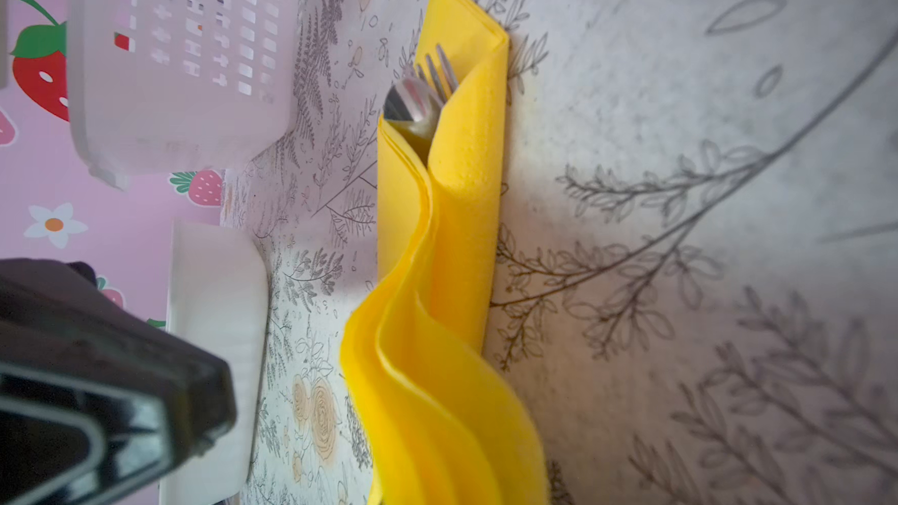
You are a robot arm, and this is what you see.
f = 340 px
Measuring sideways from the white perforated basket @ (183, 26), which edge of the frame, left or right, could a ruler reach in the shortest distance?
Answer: left
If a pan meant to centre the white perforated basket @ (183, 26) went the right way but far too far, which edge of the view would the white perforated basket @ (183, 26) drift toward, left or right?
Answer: right
